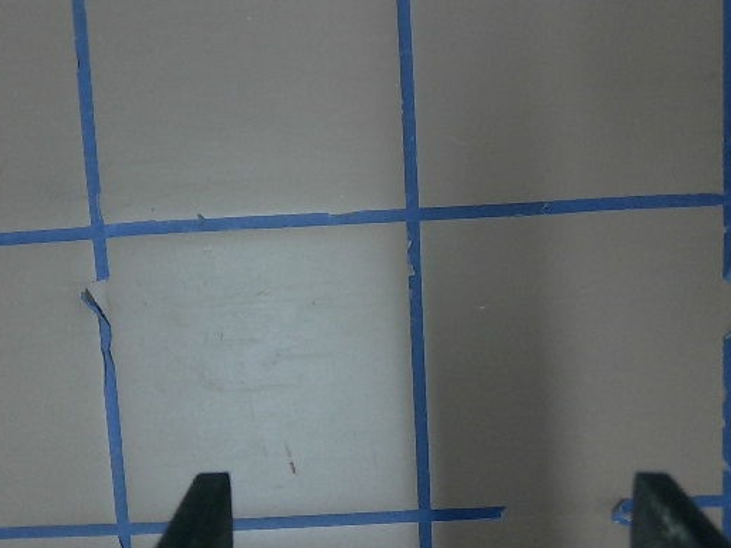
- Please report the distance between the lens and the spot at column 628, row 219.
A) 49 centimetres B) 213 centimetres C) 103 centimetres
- A
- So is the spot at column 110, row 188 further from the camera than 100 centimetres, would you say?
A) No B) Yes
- A
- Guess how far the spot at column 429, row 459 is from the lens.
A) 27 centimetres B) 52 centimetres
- B
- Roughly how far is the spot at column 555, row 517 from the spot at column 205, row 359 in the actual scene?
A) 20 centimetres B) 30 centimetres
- B
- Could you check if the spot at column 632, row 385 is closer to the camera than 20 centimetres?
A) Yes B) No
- B
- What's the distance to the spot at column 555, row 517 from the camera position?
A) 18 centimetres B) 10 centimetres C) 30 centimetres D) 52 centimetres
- D
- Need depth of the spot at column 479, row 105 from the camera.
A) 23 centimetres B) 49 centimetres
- B
